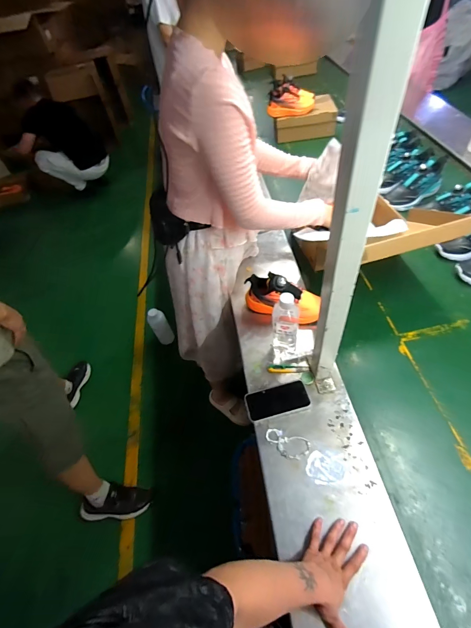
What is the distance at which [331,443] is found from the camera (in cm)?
67.5

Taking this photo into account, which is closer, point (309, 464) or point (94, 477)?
point (309, 464)

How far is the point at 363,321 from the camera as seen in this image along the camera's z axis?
87.0 centimetres

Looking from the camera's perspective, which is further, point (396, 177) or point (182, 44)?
point (396, 177)

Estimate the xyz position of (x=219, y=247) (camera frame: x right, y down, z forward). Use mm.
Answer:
(-47, -189, 875)

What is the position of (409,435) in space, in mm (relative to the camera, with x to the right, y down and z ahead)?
(384, 268, 678)

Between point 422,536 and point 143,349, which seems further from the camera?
point 143,349

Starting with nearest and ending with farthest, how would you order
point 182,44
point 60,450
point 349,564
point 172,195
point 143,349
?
point 349,564 → point 182,44 → point 172,195 → point 60,450 → point 143,349

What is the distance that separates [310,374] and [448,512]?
0.366 metres

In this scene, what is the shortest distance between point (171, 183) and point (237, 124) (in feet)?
0.805

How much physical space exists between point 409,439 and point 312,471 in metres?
0.229

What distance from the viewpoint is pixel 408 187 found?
1.109 meters

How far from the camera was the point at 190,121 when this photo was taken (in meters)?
0.619

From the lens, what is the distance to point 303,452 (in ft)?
2.189

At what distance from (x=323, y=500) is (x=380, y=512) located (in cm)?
10.7

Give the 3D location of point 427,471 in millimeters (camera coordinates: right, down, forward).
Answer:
(399, 327, 636)

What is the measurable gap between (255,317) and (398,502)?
0.536 meters

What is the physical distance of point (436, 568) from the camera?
0.546 metres

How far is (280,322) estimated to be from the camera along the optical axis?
0.719m

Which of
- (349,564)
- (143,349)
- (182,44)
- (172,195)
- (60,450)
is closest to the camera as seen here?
(349,564)

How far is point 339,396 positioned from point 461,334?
40.4 centimetres

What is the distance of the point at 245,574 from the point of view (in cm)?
36.6

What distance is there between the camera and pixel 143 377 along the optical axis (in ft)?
5.522
